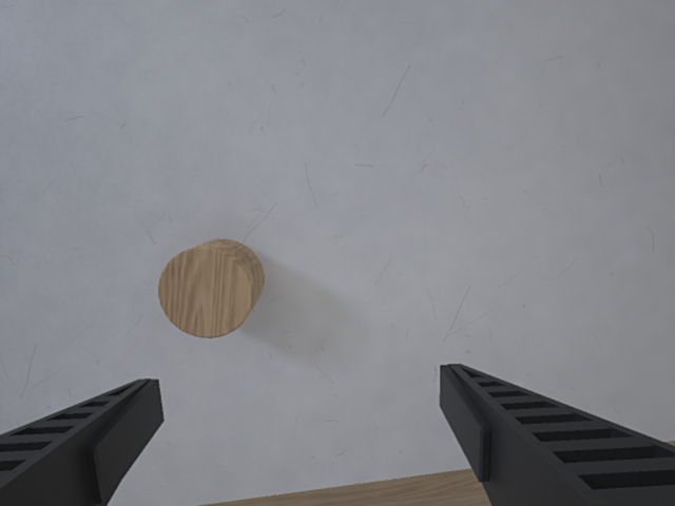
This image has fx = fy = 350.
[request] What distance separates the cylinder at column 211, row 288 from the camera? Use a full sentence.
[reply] From the lens, the cylinder at column 211, row 288 is about 19.2 centimetres away.
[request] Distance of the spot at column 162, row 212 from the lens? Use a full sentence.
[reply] Relative to the camera, the spot at column 162, row 212 sits at a depth of 22.1 centimetres.
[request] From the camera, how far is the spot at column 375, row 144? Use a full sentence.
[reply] From the viewpoint of this photo, the spot at column 375, row 144 is 21.8 centimetres away.
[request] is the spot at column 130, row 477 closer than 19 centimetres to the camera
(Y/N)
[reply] N
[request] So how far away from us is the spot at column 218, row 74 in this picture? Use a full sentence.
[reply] The spot at column 218, row 74 is at a depth of 20.8 centimetres.
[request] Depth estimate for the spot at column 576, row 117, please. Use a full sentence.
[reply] Looking through the camera, the spot at column 576, row 117 is about 21.9 centimetres away.
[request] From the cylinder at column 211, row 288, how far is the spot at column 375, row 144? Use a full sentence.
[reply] The 3D distance between the cylinder at column 211, row 288 and the spot at column 375, row 144 comes to 12.9 centimetres.
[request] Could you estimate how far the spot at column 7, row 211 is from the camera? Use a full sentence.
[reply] The distance between the lens and the spot at column 7, row 211 is 21.7 centimetres.
